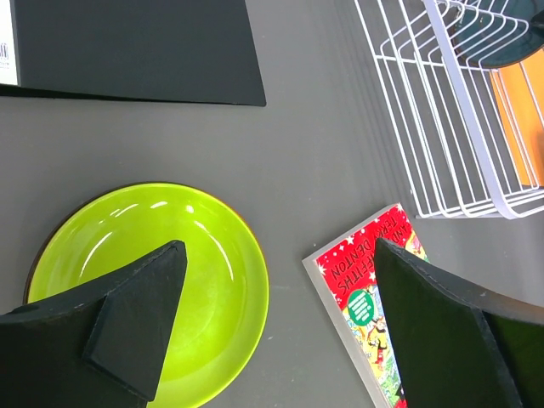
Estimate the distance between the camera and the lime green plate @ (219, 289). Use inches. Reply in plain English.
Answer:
I'd estimate 10.1in.
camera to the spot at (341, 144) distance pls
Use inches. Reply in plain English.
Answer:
Roughly 14.2in.
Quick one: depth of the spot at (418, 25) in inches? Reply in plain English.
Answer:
Roughly 18.9in.
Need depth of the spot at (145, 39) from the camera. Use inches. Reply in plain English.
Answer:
Somewhere near 11.0in.
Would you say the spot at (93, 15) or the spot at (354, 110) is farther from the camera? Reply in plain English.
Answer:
The spot at (354, 110) is farther.
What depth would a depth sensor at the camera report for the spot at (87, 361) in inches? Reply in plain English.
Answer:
It's about 2.9in away.
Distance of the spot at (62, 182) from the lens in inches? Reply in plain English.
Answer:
Roughly 9.1in.
